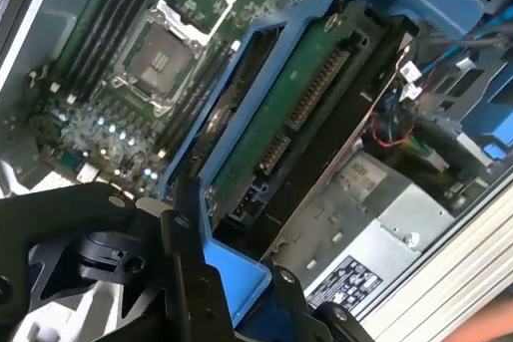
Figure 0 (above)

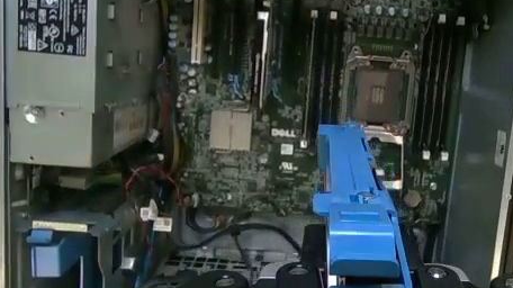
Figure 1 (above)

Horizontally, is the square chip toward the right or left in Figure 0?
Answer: Left.
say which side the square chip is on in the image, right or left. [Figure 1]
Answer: Right.
